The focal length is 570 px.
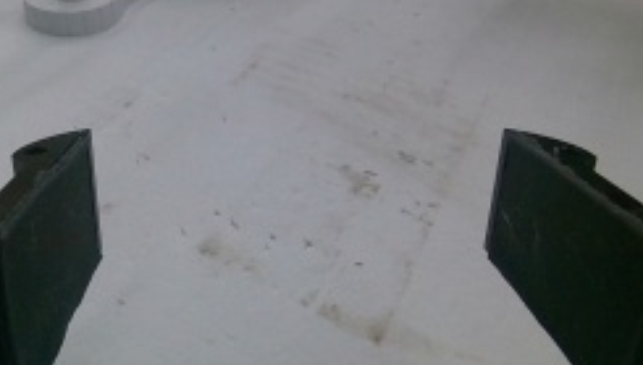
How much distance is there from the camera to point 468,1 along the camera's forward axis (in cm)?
41.3

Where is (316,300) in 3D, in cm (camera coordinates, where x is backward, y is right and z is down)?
(-21.0, -0.3, 4.3)

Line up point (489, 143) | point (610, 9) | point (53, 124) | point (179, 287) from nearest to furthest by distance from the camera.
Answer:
point (179, 287) → point (53, 124) → point (489, 143) → point (610, 9)

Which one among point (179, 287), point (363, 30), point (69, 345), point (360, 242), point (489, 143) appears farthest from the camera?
point (363, 30)

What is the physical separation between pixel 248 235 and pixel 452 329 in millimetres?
83

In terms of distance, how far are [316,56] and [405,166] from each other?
0.099 meters

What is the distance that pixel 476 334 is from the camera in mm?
212

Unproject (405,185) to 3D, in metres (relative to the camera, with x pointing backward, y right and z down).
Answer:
(-0.263, 0.036, 0.001)

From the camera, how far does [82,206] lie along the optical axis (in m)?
0.102

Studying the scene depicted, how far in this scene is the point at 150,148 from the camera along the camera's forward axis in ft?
0.838

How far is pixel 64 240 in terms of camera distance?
0.289 ft

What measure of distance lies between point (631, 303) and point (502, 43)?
0.318 m

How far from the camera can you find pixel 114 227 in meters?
0.219

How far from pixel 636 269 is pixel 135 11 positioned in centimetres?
32.8

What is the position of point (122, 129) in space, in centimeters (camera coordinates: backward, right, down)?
(-26.1, -9.5, -2.5)

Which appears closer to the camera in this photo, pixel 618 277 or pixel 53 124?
pixel 618 277

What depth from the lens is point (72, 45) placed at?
0.306 metres

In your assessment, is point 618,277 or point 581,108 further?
point 581,108

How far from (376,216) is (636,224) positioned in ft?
0.546

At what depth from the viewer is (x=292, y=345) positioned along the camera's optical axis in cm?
19.6

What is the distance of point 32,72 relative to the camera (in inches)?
11.18

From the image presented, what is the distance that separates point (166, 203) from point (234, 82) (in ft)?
0.310

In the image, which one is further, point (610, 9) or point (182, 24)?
point (610, 9)
